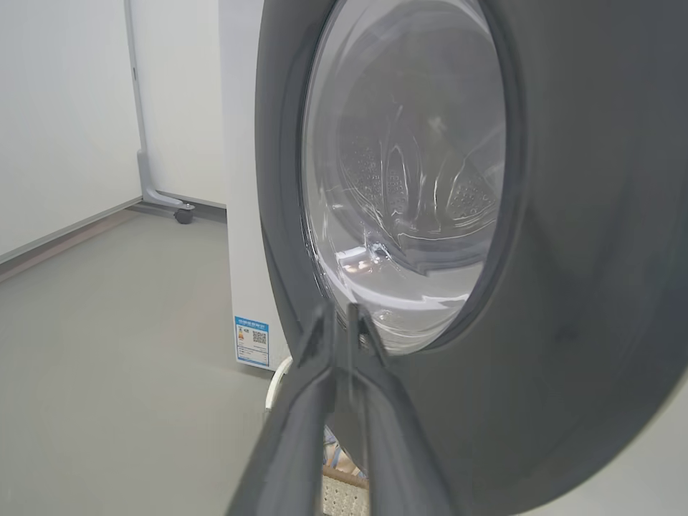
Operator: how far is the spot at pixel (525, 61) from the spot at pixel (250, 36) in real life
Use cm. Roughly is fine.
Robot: around 39 cm
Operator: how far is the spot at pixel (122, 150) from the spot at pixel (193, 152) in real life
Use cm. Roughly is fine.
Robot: around 21 cm
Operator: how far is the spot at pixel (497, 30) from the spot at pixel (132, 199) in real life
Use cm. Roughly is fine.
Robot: around 122 cm
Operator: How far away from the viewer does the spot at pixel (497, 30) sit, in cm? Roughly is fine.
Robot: around 13 cm
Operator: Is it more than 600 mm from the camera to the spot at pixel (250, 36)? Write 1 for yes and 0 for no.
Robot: 0
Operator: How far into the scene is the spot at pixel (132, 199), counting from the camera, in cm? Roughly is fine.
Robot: around 110 cm
